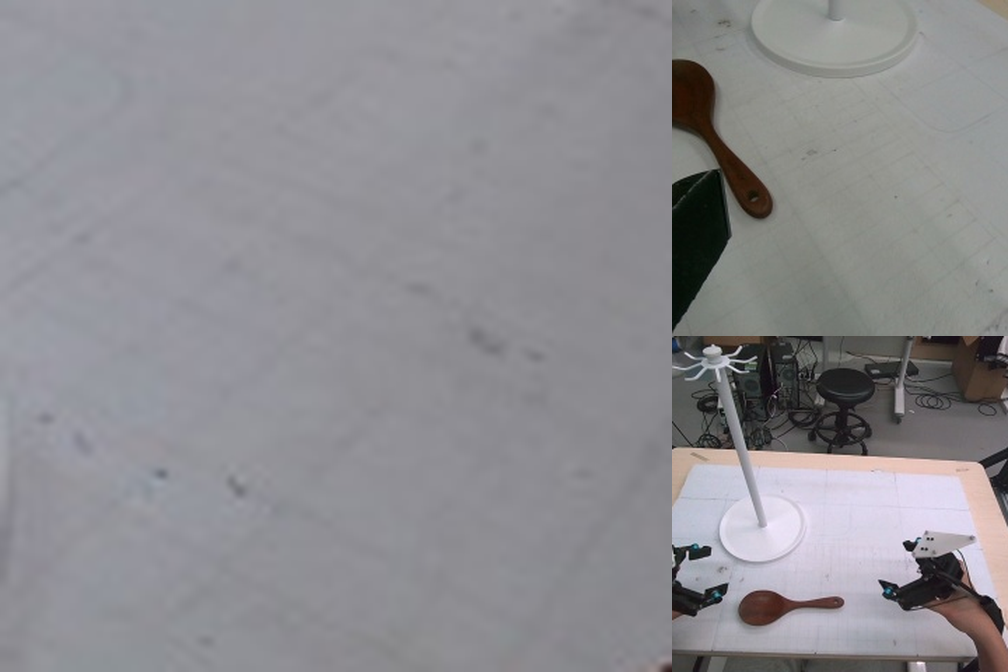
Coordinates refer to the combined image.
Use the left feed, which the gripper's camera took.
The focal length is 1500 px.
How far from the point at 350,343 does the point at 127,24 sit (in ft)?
0.51

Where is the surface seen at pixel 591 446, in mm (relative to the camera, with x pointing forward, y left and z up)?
(298, -47, -22)

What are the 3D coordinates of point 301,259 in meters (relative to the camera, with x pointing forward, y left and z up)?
(0.336, 0.009, 0.016)

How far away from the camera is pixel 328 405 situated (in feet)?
0.96

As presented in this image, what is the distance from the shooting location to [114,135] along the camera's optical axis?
0.37m

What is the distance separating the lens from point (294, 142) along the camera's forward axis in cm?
38.1

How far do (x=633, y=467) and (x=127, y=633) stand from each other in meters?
0.11

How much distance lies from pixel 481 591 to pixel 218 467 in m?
0.05

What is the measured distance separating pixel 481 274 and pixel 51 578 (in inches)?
5.55

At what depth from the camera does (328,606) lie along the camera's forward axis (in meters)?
0.25

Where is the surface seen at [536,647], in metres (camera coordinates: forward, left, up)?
(0.249, -0.032, -0.051)

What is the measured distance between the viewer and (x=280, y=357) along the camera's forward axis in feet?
1.00

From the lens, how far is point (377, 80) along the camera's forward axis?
0.42 metres

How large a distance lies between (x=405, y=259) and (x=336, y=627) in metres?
0.12

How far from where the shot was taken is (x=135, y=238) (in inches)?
13.04

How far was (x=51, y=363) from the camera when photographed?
0.29 meters

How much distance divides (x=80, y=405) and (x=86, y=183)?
8.5cm

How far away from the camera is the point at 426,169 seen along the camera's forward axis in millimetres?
381
